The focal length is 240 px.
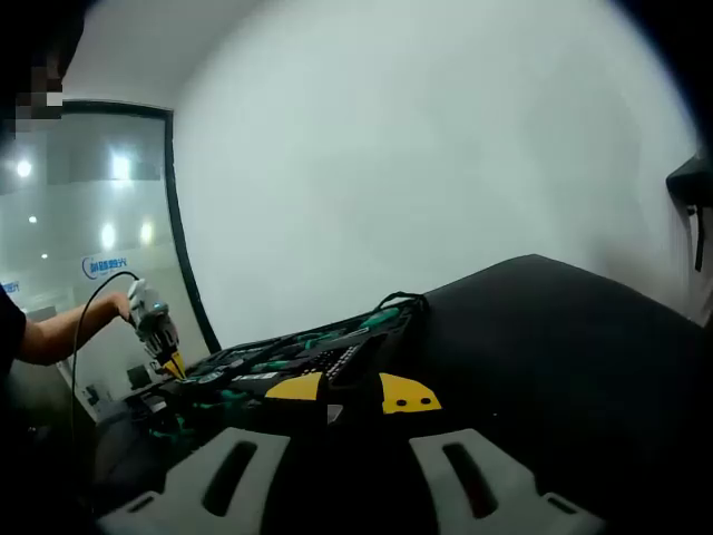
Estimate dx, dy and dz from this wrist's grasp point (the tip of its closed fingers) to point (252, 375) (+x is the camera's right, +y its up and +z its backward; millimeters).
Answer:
(-149, -88, -142)

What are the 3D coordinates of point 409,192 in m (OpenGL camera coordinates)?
(0.128, 0.178, -0.526)

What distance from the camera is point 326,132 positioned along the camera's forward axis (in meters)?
0.58

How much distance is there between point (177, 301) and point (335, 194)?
2.989ft

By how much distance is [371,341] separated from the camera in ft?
0.77

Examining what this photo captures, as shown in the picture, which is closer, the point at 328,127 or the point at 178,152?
the point at 328,127

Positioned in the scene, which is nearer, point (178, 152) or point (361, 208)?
point (361, 208)

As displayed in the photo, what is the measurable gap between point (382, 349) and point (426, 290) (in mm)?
375

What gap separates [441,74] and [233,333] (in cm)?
117.8

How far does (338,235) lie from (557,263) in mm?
510

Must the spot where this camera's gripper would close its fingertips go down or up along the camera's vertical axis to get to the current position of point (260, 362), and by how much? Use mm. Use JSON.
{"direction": "down", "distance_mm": 92}

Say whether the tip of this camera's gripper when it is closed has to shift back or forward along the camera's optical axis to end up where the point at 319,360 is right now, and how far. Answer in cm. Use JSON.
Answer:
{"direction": "forward", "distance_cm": 11.8}

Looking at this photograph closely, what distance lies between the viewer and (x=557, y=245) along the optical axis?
1.309 ft

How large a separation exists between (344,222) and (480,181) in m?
0.35

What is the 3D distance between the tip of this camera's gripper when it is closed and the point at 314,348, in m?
0.20

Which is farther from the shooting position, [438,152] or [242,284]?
[242,284]

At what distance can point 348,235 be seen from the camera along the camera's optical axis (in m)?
0.61

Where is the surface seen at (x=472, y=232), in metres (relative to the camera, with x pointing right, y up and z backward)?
(0.267, 0.080, -0.484)

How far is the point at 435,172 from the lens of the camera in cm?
49.3

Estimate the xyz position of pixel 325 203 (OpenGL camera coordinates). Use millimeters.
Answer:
(-79, 174, -617)

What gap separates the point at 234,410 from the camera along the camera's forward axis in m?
0.17

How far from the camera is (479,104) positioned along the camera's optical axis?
1.338 ft

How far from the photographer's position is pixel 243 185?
734 millimetres

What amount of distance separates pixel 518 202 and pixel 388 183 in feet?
1.04

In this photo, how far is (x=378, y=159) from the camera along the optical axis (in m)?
0.54

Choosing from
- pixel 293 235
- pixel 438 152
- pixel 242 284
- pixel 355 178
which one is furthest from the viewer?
pixel 242 284

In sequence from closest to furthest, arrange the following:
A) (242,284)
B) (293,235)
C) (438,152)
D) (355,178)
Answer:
(438,152) → (355,178) → (293,235) → (242,284)
